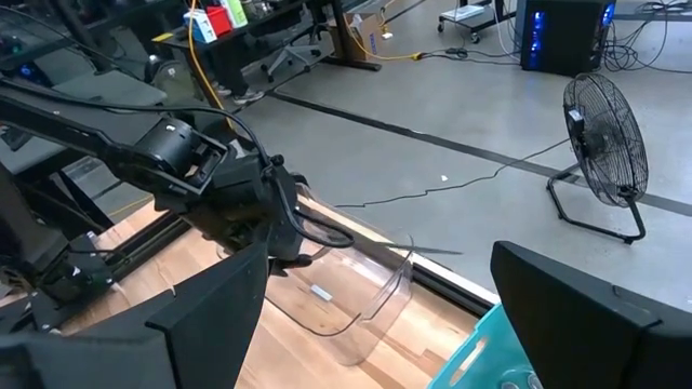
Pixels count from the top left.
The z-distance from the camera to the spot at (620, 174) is 124.1 centimeters.
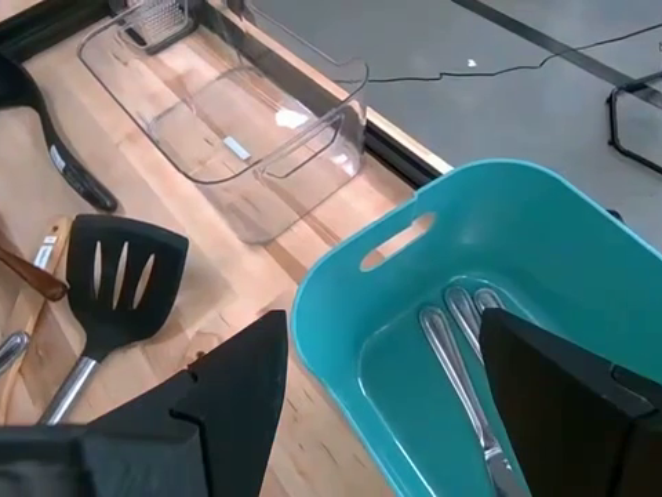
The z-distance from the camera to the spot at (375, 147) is 43.7 centimeters.
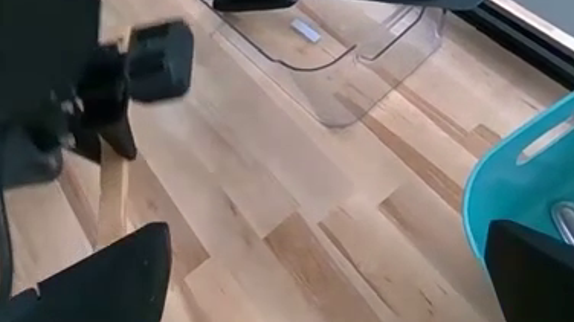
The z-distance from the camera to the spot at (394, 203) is 40.9 centimeters.
